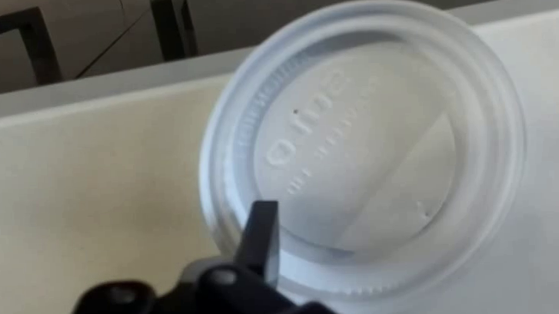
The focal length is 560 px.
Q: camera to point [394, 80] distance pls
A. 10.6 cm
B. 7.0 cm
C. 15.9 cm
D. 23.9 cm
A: C.
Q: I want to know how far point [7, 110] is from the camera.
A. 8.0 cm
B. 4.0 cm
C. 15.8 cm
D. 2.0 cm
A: C.
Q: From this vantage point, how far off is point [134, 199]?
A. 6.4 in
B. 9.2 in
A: A.
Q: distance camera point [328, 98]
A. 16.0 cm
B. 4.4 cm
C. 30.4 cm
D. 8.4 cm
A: A.
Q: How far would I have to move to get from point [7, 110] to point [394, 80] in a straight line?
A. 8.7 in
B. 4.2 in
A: B.
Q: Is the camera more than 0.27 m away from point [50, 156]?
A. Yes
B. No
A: B.
